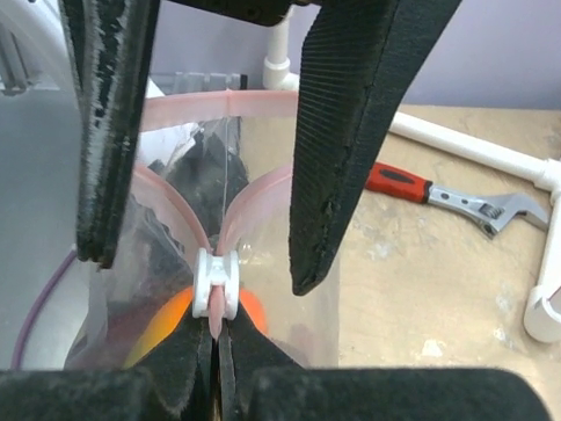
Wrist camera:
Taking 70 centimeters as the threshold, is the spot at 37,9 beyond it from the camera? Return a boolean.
False

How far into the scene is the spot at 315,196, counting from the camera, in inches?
Around 3.9 inches

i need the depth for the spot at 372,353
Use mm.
Around 460 millimeters

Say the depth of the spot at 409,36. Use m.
Around 0.090 meters

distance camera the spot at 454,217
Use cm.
Around 56.5 centimeters

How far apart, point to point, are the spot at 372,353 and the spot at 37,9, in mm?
Around 389 millimeters

